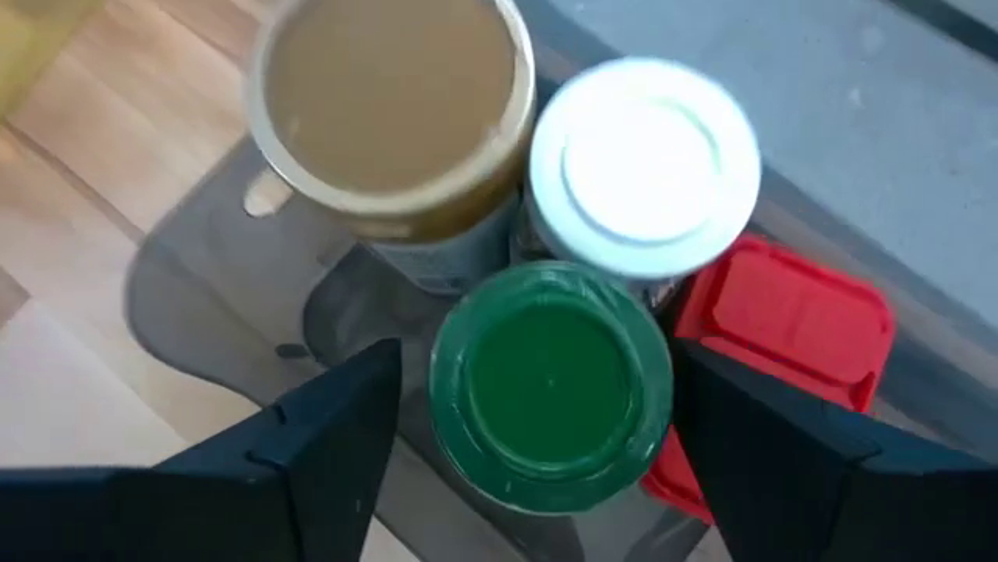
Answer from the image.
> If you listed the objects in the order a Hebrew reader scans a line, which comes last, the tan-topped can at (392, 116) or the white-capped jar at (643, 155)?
The tan-topped can.
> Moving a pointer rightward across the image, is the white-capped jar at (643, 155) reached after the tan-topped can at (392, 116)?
Yes.
